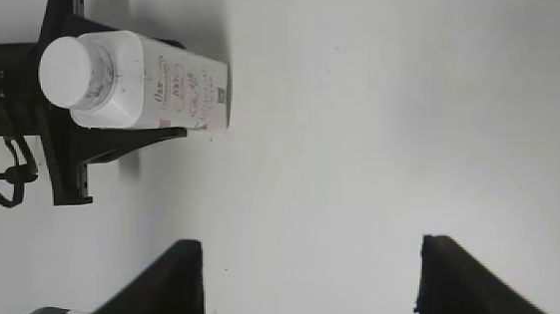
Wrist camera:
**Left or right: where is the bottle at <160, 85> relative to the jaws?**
left

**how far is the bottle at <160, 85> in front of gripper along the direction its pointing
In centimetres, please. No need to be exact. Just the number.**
19

